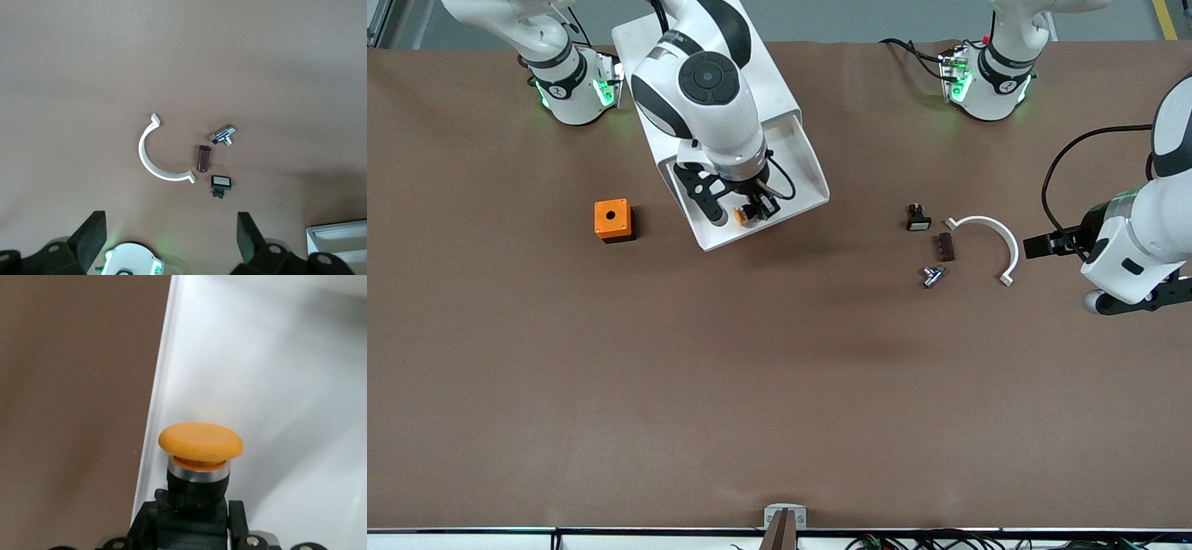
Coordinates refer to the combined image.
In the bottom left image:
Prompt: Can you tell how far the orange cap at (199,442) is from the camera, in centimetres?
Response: ~13.4 cm.

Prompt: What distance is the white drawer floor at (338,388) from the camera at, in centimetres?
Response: ~17.1 cm.

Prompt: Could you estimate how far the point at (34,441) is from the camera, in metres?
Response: ~0.415 m.

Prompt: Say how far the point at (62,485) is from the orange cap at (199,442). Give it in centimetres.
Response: ~34.9 cm.

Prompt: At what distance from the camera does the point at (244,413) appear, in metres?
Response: ~0.179 m.

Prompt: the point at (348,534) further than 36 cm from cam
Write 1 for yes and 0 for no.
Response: 0

